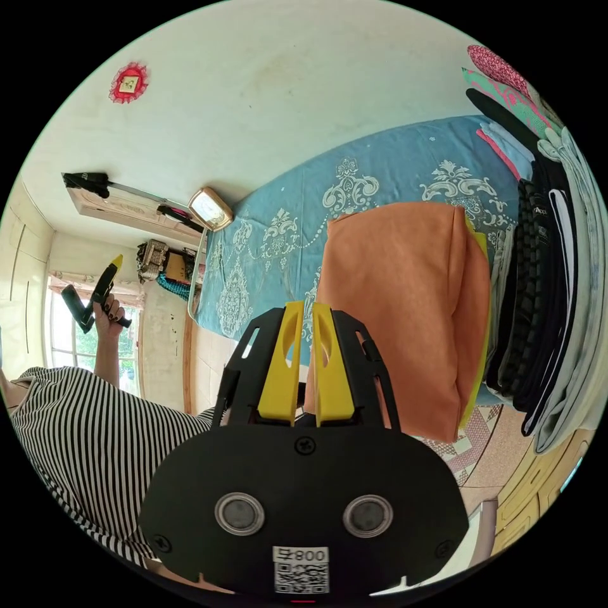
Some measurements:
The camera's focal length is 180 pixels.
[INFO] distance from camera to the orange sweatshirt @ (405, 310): 24 centimeters
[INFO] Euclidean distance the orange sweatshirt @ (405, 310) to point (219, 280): 127 centimeters
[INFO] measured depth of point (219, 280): 121 centimeters
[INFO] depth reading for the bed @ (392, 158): 48 centimeters
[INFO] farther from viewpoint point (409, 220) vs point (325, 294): point (325, 294)
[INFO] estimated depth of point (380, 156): 51 centimeters
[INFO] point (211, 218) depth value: 128 centimeters
